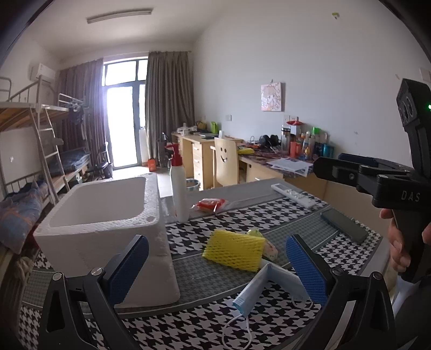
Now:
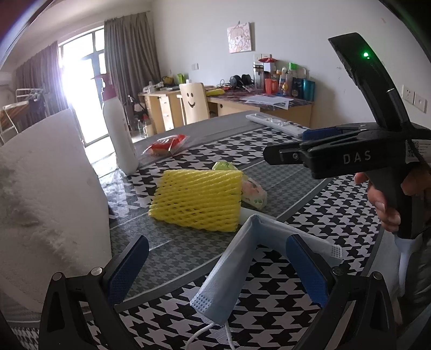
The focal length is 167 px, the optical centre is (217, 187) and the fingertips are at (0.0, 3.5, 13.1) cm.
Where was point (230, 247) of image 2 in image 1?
[255, 277]
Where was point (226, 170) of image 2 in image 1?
[256, 236]
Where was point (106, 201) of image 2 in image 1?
[167, 240]
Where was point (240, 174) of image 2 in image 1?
[264, 240]
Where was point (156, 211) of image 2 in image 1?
[208, 254]
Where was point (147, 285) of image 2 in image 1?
[201, 296]
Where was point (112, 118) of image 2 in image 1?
[177, 181]
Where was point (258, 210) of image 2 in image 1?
[271, 261]
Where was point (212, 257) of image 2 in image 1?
[242, 284]
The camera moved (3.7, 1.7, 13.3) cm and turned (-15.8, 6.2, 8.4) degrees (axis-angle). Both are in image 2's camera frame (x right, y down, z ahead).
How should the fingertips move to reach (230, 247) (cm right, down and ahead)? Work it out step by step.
In image 1: (255, 277)
Lens distortion: too large to triangulate
Estimated depth ≈ 11.9 cm
Right of the camera ≈ 1.0 cm
Down from the camera ≈ 4.5 cm
Offset = (right, down, depth) - fingertips = (1.0, 4.5, 11.9) - (0.0, 3.5, 13.1) = (1.0, 1.0, -1.2) cm
Between the fingers? yes
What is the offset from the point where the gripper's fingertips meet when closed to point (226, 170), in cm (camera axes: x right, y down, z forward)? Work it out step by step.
In image 1: (256, 236)
Lens distortion: too large to triangulate
Estimated depth ≈ 18.6 cm
Right of the camera = (x - centre x) · depth / focal length = (226 - 217) · 18.6 / 167 = 1.0 cm
Down from the camera = (y - centre y) · depth / focal length = (170 - 187) · 18.6 / 167 = -1.9 cm
Offset = (right, down, depth) - fingertips = (1.0, -1.9, 18.6) - (0.0, 3.5, 13.1) = (1.0, -5.4, 5.5) cm
Between the fingers? no
